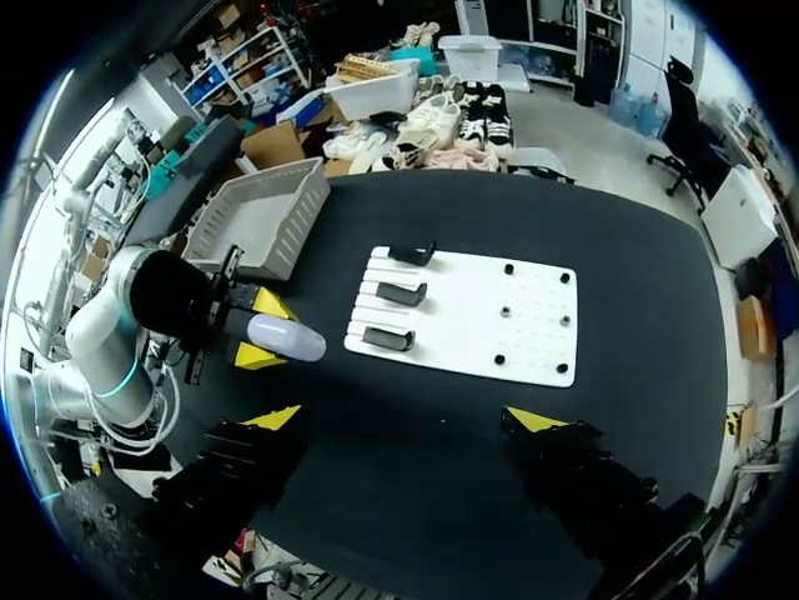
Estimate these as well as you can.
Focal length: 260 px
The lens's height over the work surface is 32.1 cm.
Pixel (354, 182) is 0.0 cm above the work surface.
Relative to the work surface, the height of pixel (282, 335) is 19.7 cm.
